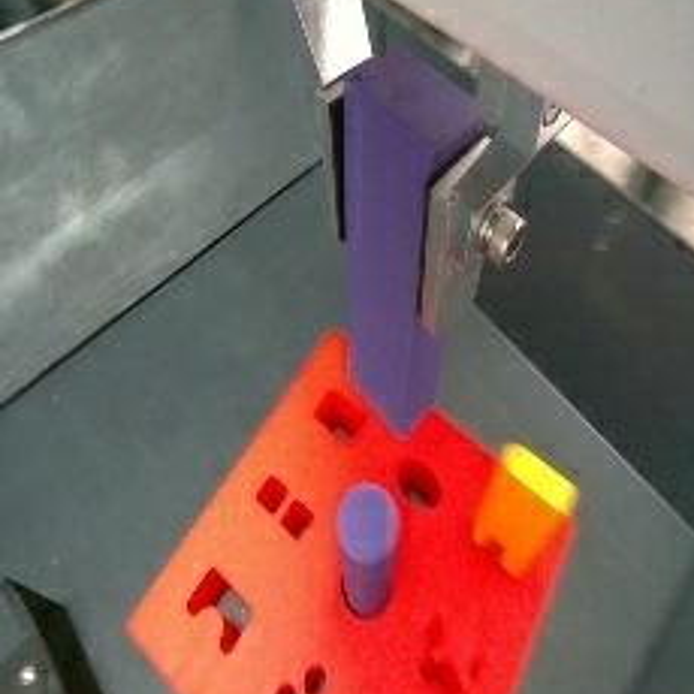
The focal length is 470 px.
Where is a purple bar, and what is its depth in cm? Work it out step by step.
Position in the image: (369, 520)
Endpoints: (342, 550), (393, 550)
Apparent size = 393 - 342 = 51 px
Actual size ≈ 2.7 cm
Depth = focal length * actual size / apparent size = 470 * 2.7 / 51 = 24.9 cm
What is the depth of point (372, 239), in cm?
15.5
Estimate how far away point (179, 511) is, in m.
0.401
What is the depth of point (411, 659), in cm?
31.2
